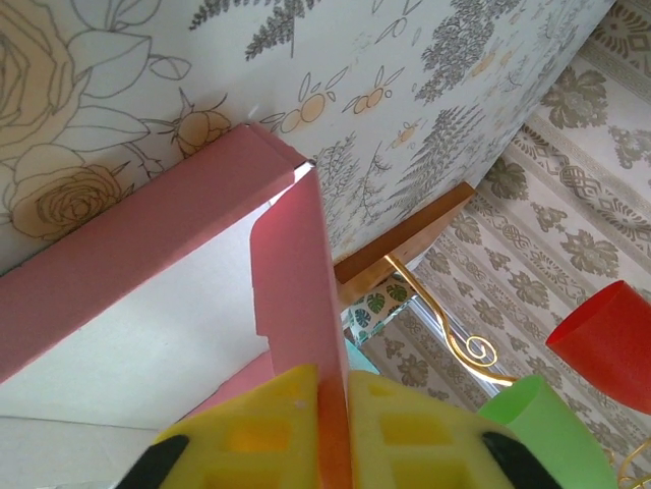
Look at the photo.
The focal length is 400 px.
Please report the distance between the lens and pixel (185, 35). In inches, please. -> It's 3.5 inches away.
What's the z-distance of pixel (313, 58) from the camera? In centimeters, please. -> Its depth is about 12.3 centimeters.
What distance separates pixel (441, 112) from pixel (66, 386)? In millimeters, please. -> Roughly 237 millimeters.
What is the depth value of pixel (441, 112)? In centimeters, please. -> Pixel (441, 112) sits about 23.5 centimeters away.
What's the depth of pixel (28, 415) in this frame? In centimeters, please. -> Maybe 16.4 centimeters.
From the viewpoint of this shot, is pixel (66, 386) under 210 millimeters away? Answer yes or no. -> yes
